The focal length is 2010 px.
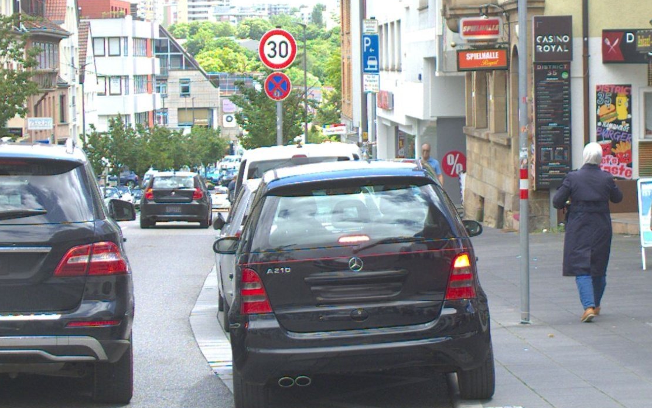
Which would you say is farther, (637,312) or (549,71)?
(549,71)

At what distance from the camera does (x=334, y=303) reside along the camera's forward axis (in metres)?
12.4

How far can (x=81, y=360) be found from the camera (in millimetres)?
12189

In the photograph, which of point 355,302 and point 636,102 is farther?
point 636,102

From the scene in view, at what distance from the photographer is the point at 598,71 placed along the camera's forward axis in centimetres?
3569

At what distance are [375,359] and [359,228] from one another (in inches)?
35.0

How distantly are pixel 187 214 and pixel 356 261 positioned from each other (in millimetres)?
37136

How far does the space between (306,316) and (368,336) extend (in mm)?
402

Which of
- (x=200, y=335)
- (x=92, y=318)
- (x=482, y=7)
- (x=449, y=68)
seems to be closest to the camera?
(x=92, y=318)

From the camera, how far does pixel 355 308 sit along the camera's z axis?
40.3ft

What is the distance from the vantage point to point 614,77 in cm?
3575

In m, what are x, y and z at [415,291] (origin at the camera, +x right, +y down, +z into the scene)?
(0.55, 0.54, 12.42)

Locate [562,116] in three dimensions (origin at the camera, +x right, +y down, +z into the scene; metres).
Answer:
(4.16, -1.53, 35.52)

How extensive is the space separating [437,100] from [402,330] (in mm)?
40429

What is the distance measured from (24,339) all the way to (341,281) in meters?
1.93

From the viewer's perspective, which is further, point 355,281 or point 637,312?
point 637,312

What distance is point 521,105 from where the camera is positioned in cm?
3961

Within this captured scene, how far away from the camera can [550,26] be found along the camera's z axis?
35.3 m

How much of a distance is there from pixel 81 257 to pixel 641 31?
24.7m

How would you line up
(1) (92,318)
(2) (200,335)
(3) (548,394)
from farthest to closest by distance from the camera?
(2) (200,335)
(3) (548,394)
(1) (92,318)

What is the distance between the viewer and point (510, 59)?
3735 centimetres

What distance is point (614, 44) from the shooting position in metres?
35.7

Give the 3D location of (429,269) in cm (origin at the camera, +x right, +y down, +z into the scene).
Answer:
(64, 40, 1236)
